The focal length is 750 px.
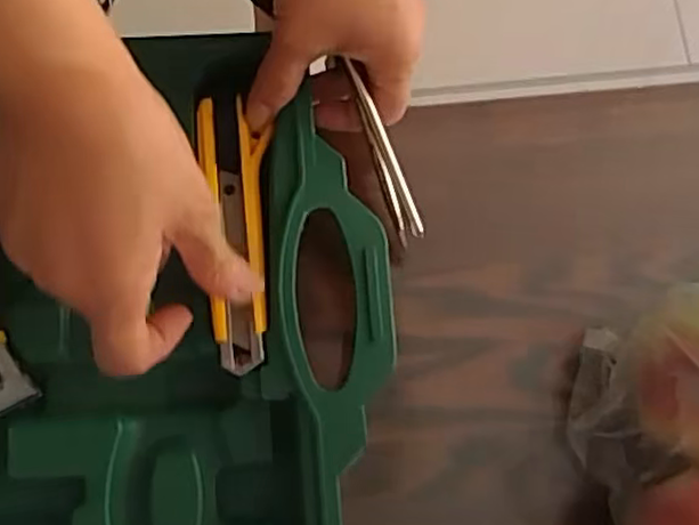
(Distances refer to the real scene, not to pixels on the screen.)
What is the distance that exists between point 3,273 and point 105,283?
10.4 centimetres

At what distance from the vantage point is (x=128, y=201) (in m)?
0.26

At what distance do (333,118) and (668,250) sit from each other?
0.19 metres

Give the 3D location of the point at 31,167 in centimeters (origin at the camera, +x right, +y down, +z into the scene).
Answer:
(-11.1, -3.3, 25.1)

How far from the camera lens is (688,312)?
335mm

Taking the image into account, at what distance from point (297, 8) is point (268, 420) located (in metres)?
0.18

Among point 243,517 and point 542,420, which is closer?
point 243,517

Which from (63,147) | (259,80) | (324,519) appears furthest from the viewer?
(259,80)

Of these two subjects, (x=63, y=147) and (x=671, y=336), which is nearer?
(x=63, y=147)

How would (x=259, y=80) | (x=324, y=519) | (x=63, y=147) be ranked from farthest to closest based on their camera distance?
(x=259, y=80) > (x=324, y=519) > (x=63, y=147)

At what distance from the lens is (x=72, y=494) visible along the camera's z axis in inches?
12.49

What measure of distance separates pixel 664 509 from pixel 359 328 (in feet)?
0.48

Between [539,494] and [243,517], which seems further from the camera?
[539,494]

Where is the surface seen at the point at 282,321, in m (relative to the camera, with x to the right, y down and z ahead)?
(-0.031, 0.027, 0.339)

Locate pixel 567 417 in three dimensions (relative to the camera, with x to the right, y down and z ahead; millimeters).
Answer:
(105, 76, 376)

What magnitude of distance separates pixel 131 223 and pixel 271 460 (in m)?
0.14

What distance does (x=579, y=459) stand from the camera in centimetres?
37.1

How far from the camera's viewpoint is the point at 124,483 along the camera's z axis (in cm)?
32.3

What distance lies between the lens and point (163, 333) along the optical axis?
0.31 metres

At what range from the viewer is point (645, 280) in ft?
1.33

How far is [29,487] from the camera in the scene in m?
0.31

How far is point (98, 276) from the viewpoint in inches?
10.32
